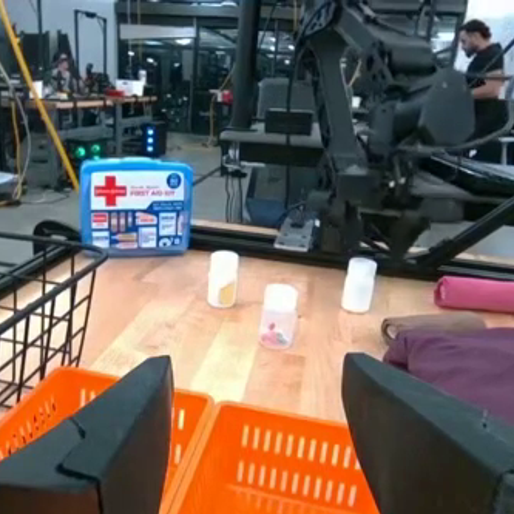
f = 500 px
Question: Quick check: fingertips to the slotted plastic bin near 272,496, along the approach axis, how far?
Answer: Estimated 15.5 centimeters.

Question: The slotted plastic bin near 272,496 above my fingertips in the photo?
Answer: No.

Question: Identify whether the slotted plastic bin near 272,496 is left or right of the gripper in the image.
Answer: That's right.

